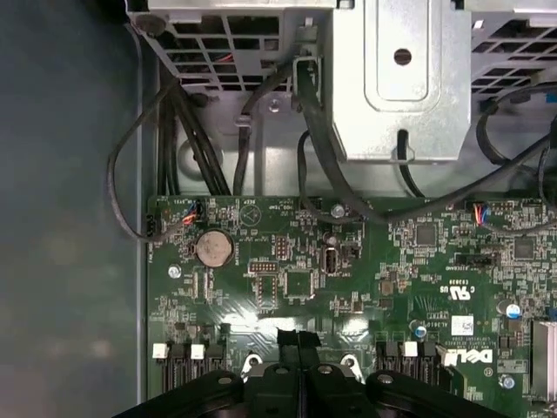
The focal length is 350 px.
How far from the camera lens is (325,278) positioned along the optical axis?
0.20 meters

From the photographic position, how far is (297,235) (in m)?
0.20

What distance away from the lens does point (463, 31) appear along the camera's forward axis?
4.70 inches

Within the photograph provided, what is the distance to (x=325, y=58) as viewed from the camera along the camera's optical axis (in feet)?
0.43

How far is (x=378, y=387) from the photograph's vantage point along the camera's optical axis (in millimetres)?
105

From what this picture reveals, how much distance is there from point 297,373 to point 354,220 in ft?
0.36

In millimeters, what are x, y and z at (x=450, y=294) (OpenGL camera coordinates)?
(103, -48, -204)

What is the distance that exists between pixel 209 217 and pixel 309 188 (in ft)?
0.21

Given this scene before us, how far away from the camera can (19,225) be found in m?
0.10

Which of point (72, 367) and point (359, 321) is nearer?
point (72, 367)

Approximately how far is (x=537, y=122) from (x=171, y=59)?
0.22 m

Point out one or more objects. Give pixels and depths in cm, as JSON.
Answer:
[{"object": "metal drive cage", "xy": [399, 78], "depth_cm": 11.9}]

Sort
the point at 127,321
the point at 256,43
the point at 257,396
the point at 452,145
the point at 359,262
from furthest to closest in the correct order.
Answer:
the point at 359,262
the point at 127,321
the point at 256,43
the point at 452,145
the point at 257,396

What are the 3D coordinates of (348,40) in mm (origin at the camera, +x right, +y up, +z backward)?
(25, 61, -120)

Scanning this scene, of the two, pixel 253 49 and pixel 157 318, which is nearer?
pixel 253 49

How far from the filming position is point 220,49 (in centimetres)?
15.4

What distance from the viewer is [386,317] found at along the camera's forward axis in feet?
0.67

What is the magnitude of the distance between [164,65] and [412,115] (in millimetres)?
148
